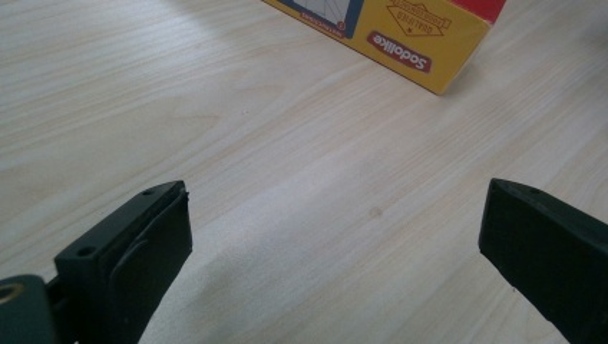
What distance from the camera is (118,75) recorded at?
0.536 feet

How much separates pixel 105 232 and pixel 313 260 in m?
0.09

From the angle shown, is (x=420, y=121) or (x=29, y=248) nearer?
(x=29, y=248)

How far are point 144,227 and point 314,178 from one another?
0.09m

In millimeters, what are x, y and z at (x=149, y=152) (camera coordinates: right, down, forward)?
(-72, -9, 146)

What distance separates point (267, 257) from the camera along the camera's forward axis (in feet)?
0.43

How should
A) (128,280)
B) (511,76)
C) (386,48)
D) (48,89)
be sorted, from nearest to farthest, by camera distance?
(128,280), (48,89), (386,48), (511,76)

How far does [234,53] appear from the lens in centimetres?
18.2

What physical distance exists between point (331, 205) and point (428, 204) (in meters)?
0.05

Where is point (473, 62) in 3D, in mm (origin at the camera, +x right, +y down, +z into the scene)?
(118, -75, 212)

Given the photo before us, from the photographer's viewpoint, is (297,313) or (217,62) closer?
(297,313)

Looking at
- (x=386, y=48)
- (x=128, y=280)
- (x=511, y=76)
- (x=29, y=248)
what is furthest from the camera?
(x=511, y=76)

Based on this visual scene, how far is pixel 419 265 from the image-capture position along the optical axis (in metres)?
0.14

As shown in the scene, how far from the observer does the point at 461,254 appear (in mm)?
145

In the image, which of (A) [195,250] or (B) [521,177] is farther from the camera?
(B) [521,177]

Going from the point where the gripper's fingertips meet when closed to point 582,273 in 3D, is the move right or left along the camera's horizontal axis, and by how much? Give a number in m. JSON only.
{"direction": "right", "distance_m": 0.047}

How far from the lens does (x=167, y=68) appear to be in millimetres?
170

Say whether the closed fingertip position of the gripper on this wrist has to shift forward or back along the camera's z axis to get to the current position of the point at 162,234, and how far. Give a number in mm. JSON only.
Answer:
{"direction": "back", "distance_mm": 37}

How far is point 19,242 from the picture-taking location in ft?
0.39

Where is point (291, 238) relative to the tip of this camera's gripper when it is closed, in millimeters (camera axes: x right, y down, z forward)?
(-15, 23, 24)

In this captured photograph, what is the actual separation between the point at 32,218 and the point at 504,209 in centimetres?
16.9

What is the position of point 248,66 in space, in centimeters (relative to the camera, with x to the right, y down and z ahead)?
(-3.1, -6.1, 17.9)

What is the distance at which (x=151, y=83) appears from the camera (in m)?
0.16

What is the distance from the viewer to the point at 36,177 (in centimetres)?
13.2

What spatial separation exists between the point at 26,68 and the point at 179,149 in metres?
0.09

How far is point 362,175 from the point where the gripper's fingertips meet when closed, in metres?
0.05
